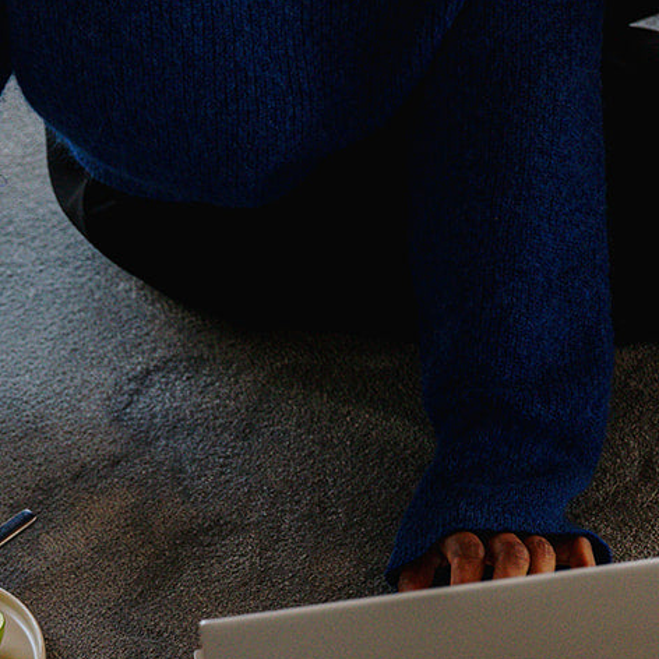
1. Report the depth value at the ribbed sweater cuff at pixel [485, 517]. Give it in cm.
roughly 178.6 centimetres
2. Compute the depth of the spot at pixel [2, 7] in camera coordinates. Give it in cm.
roughly 187.2 centimetres
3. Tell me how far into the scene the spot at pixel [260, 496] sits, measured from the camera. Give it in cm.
roughly 199.2 centimetres
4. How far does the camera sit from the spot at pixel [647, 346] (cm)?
roughly 205.3 centimetres
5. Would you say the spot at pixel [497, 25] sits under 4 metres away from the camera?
yes
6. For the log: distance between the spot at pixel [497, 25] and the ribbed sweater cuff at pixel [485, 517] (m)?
roughly 0.295 metres
